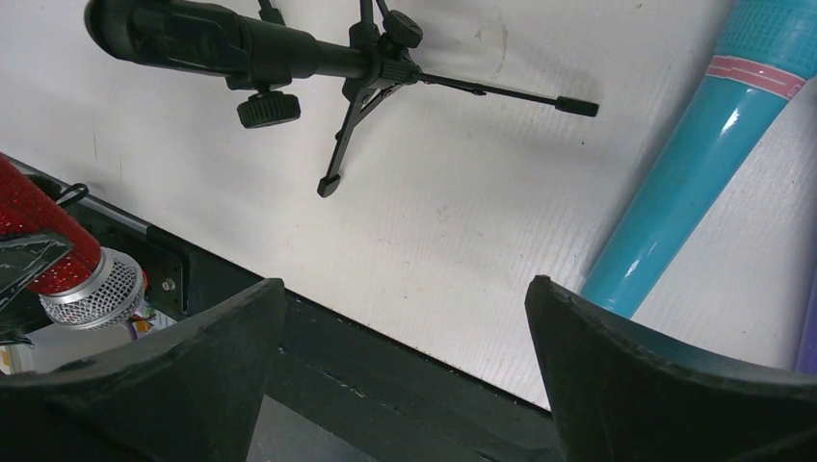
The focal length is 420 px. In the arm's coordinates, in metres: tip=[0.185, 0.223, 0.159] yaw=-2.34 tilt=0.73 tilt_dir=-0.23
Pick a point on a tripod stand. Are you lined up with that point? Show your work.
Tripod stand: pixel (174, 34)
Going straight down, the gripper lands at: (500, 207)
Offset right in the picture ≈ -0.039 m
Offset up in the picture ≈ 0.078 m
Picture right, in the arm's axes = (cos(yaw), sin(yaw)) = (cos(-2.34), sin(-2.34)) = (-0.696, -0.718)
Picture up, in the arm's axes = (-sin(yaw), cos(yaw)) = (0.718, -0.696)
Move = offset right · picture right + offset up · picture up = -0.039 · (-0.696, -0.718) + 0.078 · (0.718, -0.696) = (0.083, -0.026) m
Goal = tip + move = (0.185, 0.223) + (0.083, -0.026) = (0.268, 0.197) m
Length of the move = √(0.083² + (-0.026)²) = 0.087 m
Lined up (within 0.02 m)? 0.087 ≥ 0.02, so no
